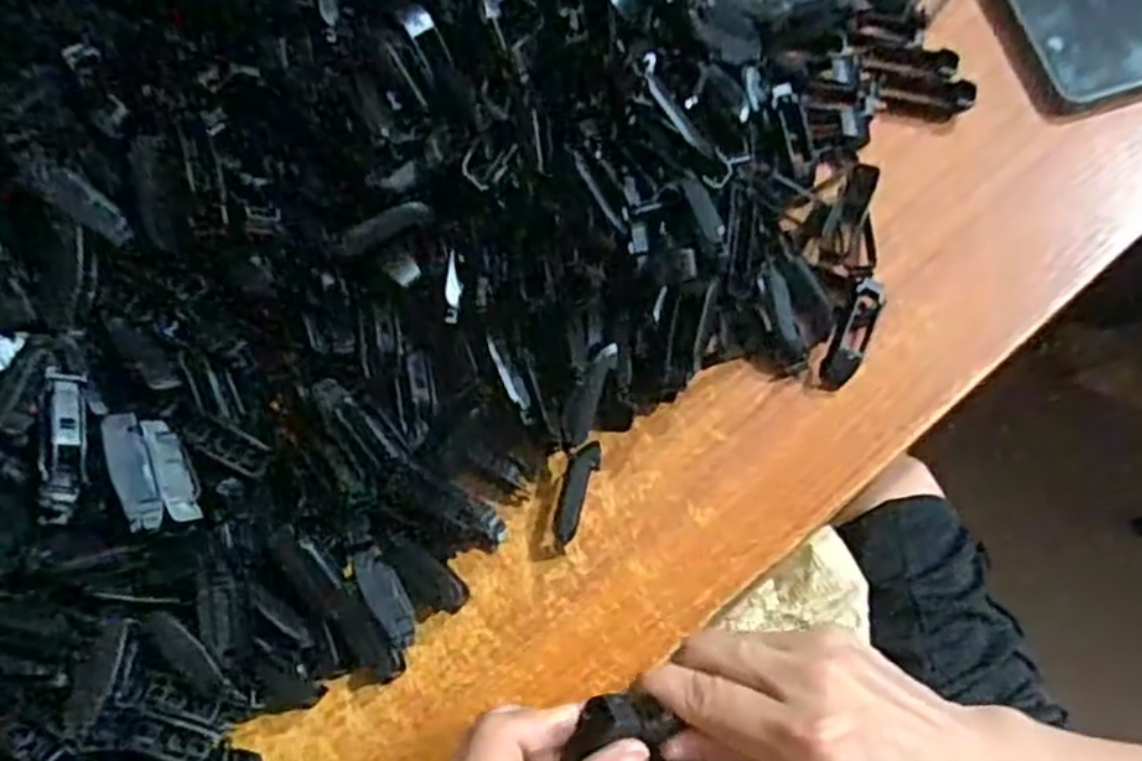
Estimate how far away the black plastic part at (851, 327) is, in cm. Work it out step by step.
Endpoints: (875, 279), (827, 391)
True size ≈ 6.2 cm
Size in the image = √((875 - 827)² + (391 - 279)²) = 122 px
Focal length ≈ 900 px
Depth = focal length · true size / size in the image = 900 · 6.2 / 122 = 45.7 cm
